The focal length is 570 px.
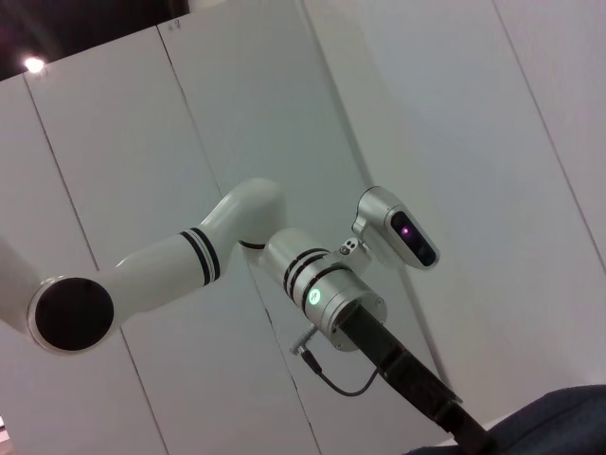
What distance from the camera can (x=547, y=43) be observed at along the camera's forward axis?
68.2 cm

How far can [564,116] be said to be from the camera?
701mm

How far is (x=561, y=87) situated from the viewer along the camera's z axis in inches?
27.12

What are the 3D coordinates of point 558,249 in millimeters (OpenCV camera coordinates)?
(354, 29, 823)

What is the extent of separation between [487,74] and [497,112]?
57 mm

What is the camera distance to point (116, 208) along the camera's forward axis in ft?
4.990

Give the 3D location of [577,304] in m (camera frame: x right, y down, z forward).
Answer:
(0.381, 0.108, 0.826)

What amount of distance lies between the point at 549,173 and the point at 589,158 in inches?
3.51

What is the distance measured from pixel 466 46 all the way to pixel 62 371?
1.156m

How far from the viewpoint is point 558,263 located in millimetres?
836

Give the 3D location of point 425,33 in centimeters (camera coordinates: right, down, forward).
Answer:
(19.5, -32.9, 97.3)

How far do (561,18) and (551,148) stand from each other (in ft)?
0.563

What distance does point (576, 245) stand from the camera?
0.779 m

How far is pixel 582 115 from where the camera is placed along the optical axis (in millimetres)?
669

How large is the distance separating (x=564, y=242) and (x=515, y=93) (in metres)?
0.216

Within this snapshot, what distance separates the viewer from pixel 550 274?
866 millimetres

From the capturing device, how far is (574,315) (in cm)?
84.2

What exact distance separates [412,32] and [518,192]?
1.162 feet
